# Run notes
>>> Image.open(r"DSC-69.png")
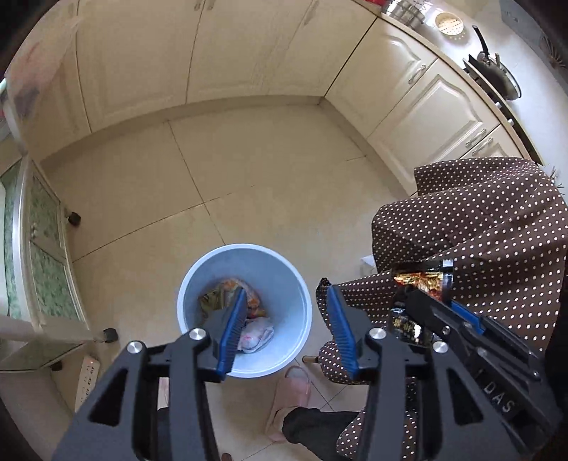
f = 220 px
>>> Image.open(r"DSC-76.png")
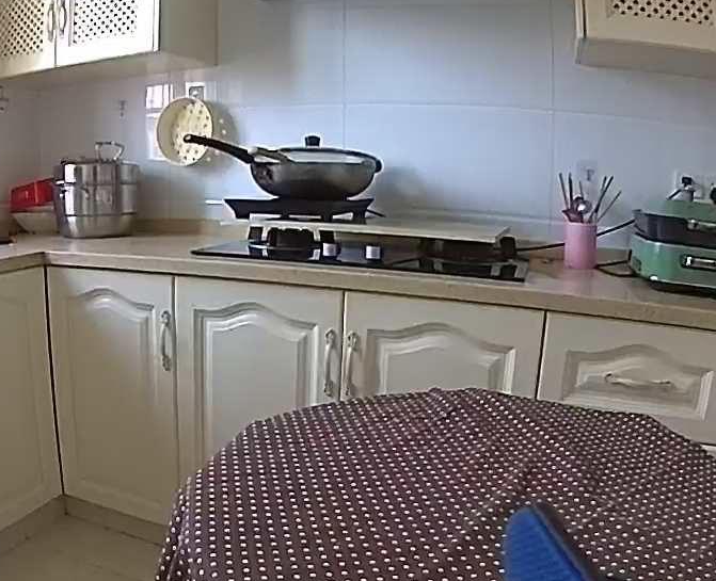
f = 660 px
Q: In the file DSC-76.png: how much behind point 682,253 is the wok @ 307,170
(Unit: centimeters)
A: 31.4cm
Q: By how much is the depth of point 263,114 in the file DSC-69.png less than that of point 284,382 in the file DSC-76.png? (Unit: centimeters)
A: 41.4cm
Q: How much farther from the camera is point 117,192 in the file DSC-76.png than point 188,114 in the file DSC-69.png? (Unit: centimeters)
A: 106.8cm
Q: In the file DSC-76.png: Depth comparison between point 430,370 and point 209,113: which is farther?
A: point 209,113
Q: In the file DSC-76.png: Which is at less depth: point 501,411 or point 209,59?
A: point 501,411
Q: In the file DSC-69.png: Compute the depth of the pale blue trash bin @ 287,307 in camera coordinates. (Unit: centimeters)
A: 46.1cm
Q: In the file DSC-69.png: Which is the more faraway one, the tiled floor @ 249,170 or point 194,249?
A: the tiled floor @ 249,170
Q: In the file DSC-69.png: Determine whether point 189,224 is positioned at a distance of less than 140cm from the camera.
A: yes
